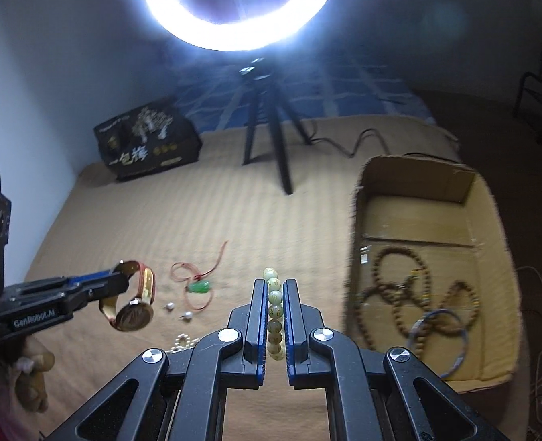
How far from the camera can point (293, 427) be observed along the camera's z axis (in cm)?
17.3

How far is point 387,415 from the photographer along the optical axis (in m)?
0.051

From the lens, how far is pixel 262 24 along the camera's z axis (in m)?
0.236

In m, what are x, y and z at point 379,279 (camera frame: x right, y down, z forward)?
(0.117, 0.064, 0.245)

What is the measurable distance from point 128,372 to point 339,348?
0.068 m

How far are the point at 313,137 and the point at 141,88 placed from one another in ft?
2.785

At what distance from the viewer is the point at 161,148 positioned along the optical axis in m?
0.465

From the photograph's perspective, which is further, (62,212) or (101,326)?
(62,212)

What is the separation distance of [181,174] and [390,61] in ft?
4.708

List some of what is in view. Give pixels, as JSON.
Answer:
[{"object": "cardboard box", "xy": [493, 213]}, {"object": "pale bead bracelet", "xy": [274, 309]}]

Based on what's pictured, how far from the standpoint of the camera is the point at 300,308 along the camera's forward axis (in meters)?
0.094

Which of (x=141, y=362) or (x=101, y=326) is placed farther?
(x=101, y=326)

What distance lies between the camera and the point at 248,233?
0.339m

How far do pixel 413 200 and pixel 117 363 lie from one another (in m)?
0.459

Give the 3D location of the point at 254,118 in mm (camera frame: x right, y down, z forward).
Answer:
(-27, -164, 373)

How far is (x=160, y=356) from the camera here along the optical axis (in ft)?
0.214

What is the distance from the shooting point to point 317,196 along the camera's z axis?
358mm

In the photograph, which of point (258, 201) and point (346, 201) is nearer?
point (346, 201)
